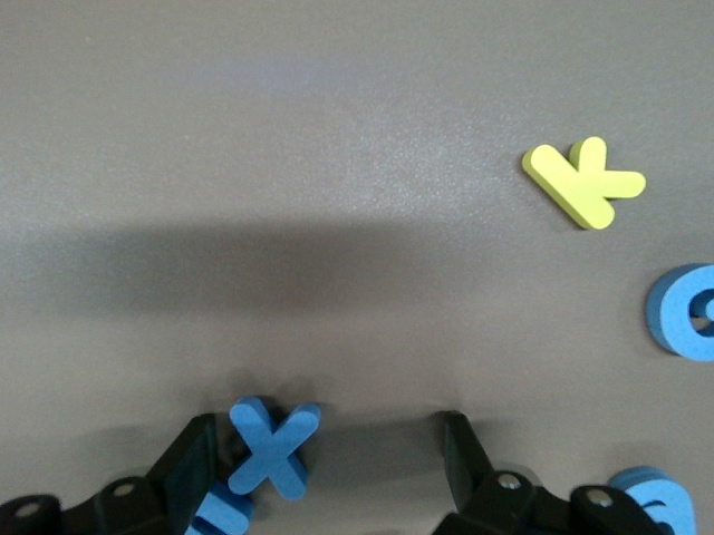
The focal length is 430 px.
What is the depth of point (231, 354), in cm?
14.1
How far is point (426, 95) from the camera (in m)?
0.133
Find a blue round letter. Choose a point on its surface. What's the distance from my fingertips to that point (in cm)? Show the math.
Where the fingertips would meet: pixel (330, 426), depth ≈ 16.4 cm
Blue round letter: pixel (685, 311), depth ≈ 13.6 cm
Forward = object depth - fingertip depth = 13.6 - 16.4 = -2.8 cm
Right of the fingertips ≈ 11.5 cm
Down from the fingertips ≈ -4.6 cm
Straight-line distance = sqrt(forward^2 + right^2 + down^2) = sqrt((-2.8)^2 + 11.5^2 + (-4.6)^2) = 12.7 cm
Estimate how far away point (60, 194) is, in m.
0.133
